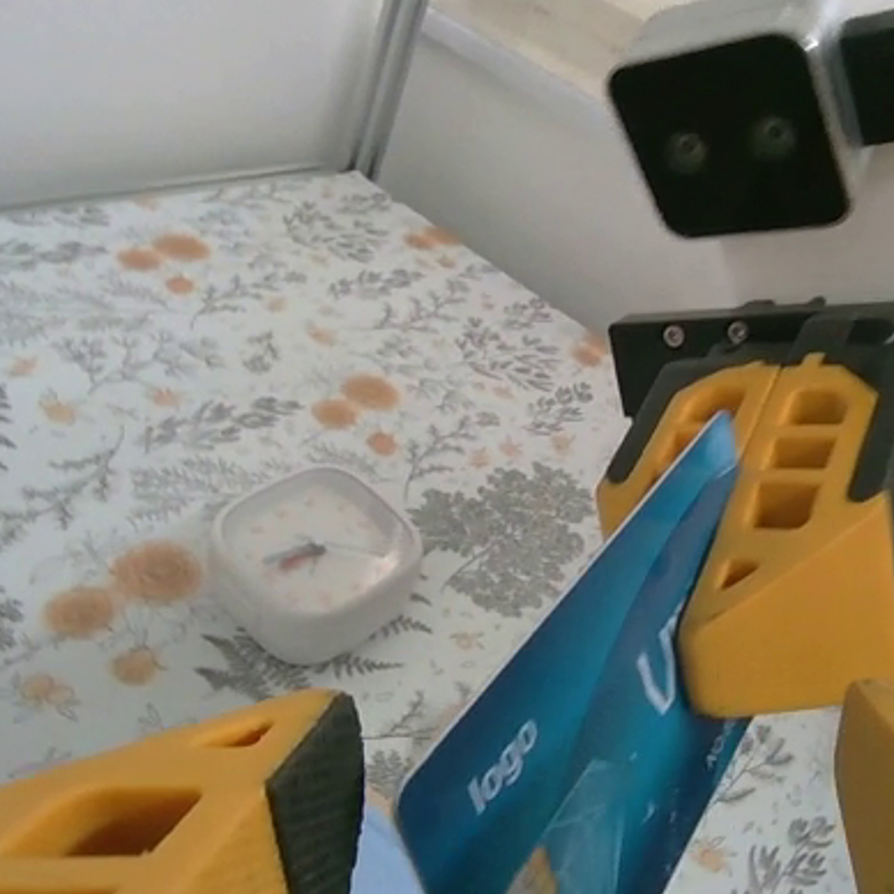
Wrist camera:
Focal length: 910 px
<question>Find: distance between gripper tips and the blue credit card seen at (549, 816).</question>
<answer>2.1 centimetres.</answer>
